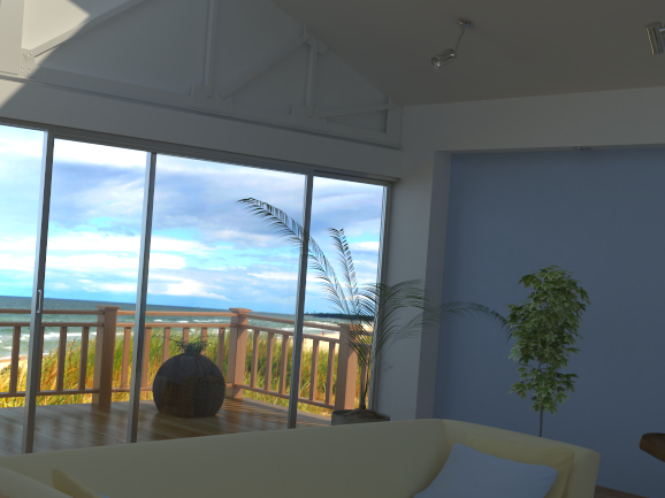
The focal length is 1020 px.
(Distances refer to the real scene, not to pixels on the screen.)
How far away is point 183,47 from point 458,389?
124 inches

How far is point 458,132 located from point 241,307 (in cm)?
205

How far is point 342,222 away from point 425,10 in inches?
71.1

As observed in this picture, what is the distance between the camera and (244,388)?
22.6 ft

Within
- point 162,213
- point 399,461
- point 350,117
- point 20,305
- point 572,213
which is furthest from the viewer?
point 20,305

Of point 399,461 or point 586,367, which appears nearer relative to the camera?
point 399,461

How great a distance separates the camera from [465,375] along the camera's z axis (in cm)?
749

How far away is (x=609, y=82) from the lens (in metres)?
6.44

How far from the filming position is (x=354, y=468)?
13.6ft

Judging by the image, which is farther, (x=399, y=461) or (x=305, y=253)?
(x=305, y=253)

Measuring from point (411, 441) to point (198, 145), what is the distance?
2.78 metres

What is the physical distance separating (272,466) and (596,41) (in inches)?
137

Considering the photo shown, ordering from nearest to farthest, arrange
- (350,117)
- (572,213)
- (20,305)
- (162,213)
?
1. (162,213)
2. (572,213)
3. (350,117)
4. (20,305)

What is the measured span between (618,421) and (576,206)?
1448mm

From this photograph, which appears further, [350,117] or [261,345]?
[350,117]

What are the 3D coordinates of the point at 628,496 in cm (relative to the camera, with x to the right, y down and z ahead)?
(186, 155, 639)

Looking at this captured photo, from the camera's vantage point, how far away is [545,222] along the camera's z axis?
706cm

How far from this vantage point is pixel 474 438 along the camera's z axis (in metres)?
4.45

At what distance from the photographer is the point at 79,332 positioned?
19.8 ft

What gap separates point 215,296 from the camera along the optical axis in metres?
6.70

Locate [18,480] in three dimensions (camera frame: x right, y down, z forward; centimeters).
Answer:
(-92, 68, 297)

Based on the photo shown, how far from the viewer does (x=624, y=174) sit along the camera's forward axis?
6.64m

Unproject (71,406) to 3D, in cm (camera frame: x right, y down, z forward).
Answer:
(-154, 93, 601)
